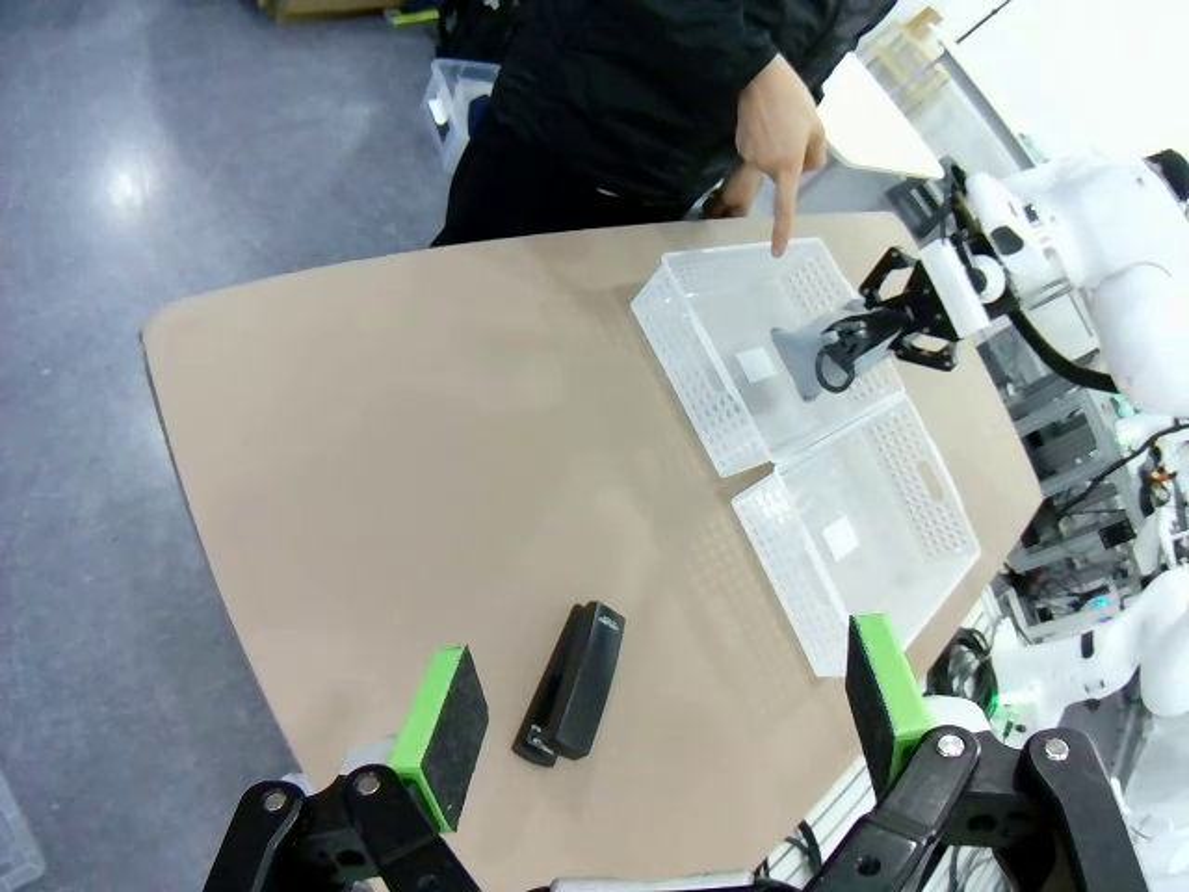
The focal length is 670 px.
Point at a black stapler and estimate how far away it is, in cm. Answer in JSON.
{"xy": [573, 677], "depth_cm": 42.8}
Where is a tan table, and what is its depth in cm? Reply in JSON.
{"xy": [372, 446], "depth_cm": 46.3}
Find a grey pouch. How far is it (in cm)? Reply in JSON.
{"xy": [801, 357], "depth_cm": 55.6}
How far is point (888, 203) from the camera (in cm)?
298.4
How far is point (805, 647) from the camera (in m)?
0.601
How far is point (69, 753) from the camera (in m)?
0.860
